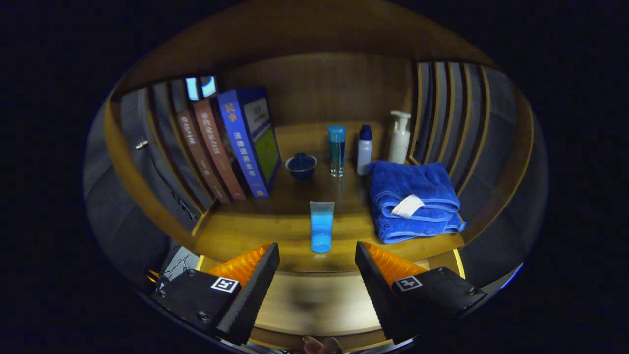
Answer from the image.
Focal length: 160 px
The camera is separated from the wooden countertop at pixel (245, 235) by 10.1 inches.
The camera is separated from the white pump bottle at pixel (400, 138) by 12.1 inches.
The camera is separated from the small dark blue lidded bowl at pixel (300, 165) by 13.6 inches.
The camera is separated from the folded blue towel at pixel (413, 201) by 7.9 inches.
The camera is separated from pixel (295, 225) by 10.8 inches.
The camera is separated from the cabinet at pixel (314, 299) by 6.4 inches.
